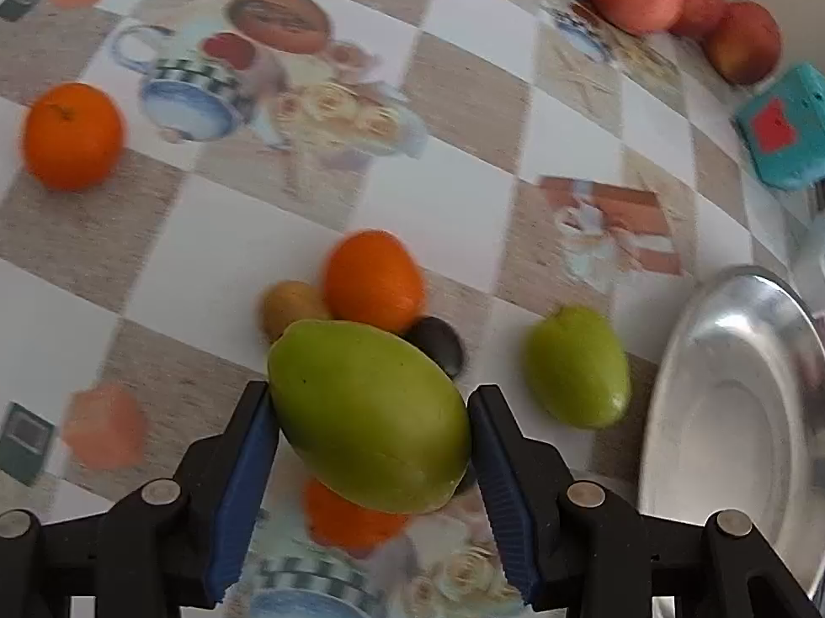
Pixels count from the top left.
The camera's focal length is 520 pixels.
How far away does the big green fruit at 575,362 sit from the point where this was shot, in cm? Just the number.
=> 17.5
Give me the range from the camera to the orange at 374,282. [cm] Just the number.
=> 16.3
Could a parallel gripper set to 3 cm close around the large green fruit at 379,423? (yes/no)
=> No
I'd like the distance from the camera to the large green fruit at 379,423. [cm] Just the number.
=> 9.9
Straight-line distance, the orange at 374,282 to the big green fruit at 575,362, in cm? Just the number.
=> 8.0
